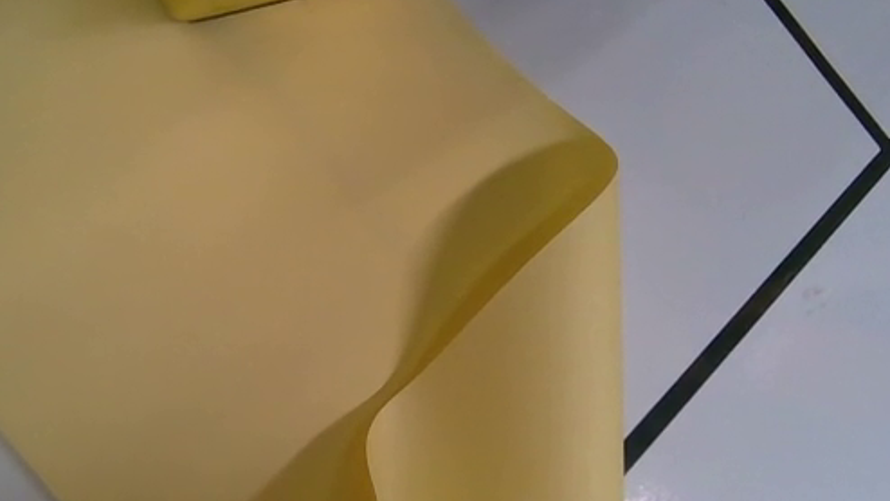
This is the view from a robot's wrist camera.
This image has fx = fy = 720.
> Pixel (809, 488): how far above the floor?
Its height is 0.0 cm.
